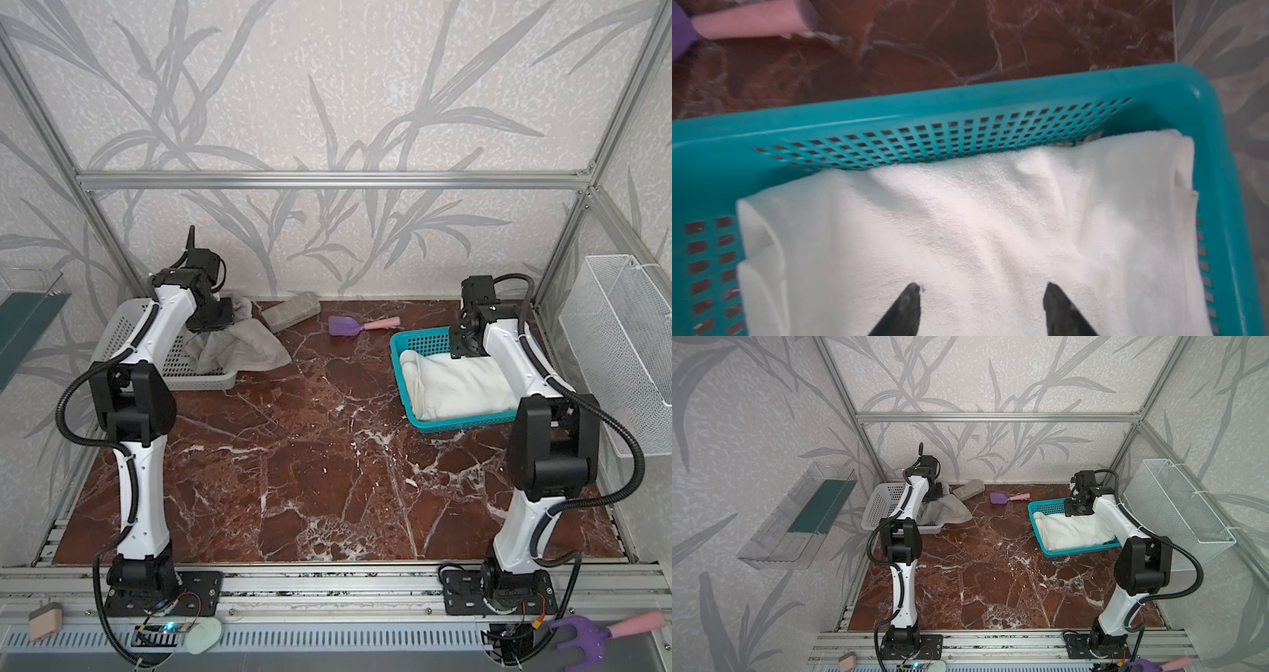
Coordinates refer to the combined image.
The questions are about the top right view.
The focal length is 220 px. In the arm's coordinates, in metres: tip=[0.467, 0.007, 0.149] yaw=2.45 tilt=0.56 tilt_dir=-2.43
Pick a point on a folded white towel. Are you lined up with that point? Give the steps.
Folded white towel: pixel (979, 224)
Going straight down, the gripper lands at: (965, 239)
Error right in the image ≈ 0.012 m
Error up in the image ≈ 0.012 m
Image right, in the arm's axes = (cos(yaw), sin(yaw)) = (cos(2.45), sin(2.45)) = (-0.770, 0.638)
Image up, in the arm's axes = (-sin(yaw), cos(yaw)) = (-0.638, -0.770)
Move = error right × image right + error up × image up = 0.012 × (-0.770, 0.638) + 0.012 × (-0.638, -0.770) = (-0.017, -0.002) m
Target = tip + move = (0.467, 0.007) + (-0.017, -0.002) = (0.450, 0.005) m
Length of the move = √((-0.017)² + (-0.002)²) = 0.017 m
Lined up (within 0.02 m)? 0.017 < 0.02, so yes
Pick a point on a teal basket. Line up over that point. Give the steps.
Teal basket: pixel (910, 111)
Going straight down, the gripper lands at: (965, 239)
Error right in the image ≈ -0.035 m
Error up in the image ≈ 0.084 m
Image right, in the arm's axes = (cos(yaw), sin(yaw)) = (cos(2.45), sin(2.45)) = (-0.770, 0.638)
Image up, in the arm's axes = (-sin(yaw), cos(yaw)) = (-0.638, -0.770)
Move = error right × image right + error up × image up = -0.035 × (-0.770, 0.638) + 0.084 × (-0.638, -0.770) = (-0.027, -0.087) m
Target = tip + move = (0.467, 0.007) + (-0.027, -0.087) = (0.440, -0.080) m
Length of the move = √((-0.027)² + (-0.087)²) = 0.091 m
Already lined up (within 0.02 m)? 0.091 ≥ 0.02, so no
